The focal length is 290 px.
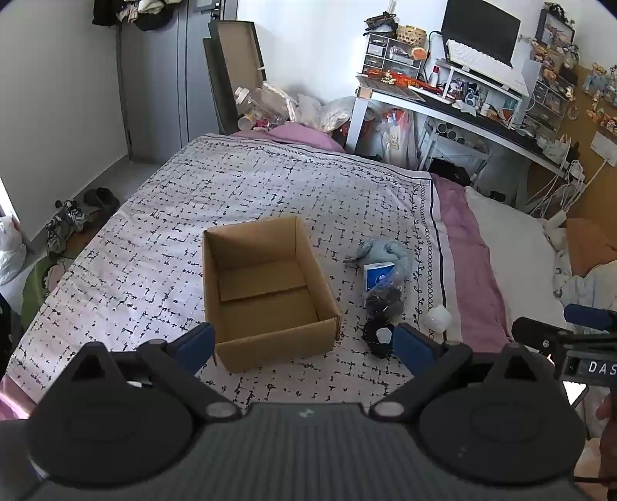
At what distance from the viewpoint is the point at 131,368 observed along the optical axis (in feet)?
0.261

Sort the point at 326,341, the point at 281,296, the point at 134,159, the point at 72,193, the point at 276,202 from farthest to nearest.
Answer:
the point at 134,159 → the point at 72,193 → the point at 276,202 → the point at 281,296 → the point at 326,341

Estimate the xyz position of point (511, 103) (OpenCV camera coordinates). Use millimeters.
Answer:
(907, -674, 885)

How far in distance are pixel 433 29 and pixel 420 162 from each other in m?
0.627

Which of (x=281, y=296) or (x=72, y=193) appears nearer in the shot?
(x=281, y=296)

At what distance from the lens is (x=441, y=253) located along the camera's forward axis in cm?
59.3

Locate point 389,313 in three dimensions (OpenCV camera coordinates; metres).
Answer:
(0.132, 0.090, 0.435)

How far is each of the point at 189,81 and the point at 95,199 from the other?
0.814 m

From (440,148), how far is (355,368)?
1.257m

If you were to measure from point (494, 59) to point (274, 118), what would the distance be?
0.938 metres

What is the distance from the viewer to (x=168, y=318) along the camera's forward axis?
0.425 metres

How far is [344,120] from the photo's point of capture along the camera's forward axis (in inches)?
37.89

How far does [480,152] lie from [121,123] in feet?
6.636

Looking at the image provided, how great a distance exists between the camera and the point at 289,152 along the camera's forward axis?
0.827m

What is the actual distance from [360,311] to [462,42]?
118.4 cm

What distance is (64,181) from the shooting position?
3.649 feet

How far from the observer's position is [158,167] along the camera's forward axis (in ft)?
5.212

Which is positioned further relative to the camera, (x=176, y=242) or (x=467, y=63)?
(x=467, y=63)

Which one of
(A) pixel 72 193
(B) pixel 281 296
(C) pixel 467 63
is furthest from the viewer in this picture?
(A) pixel 72 193

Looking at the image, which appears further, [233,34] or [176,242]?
[233,34]

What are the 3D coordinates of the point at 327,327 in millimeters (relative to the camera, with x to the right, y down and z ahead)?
(26, 83, 329)

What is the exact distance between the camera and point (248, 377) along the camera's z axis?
36.8 cm

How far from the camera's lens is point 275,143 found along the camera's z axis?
0.866 meters
